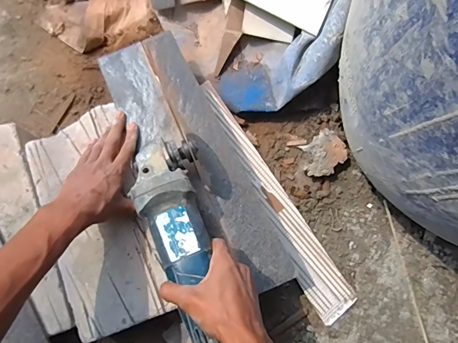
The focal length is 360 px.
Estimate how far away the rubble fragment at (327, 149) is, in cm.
55.3
